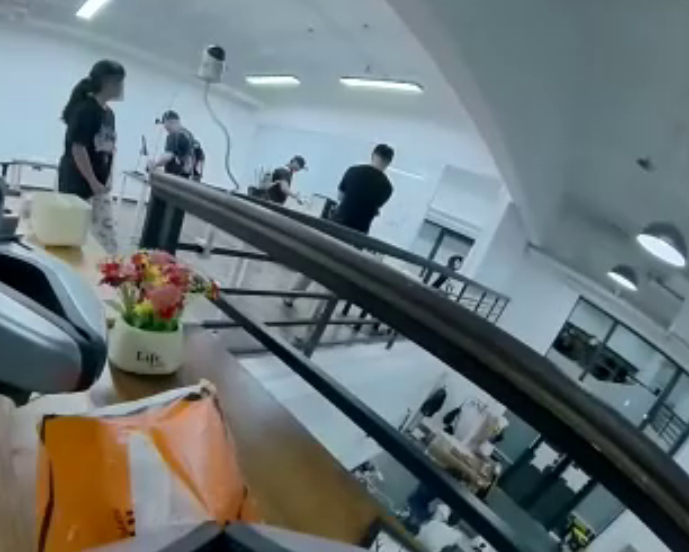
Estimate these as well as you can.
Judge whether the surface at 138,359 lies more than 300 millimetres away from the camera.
yes
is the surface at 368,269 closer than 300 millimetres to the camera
no
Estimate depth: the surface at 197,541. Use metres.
~0.071 metres
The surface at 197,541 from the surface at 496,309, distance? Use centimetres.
~512.8 centimetres
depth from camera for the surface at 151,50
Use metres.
~3.798 metres
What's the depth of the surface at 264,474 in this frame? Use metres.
~0.341 metres
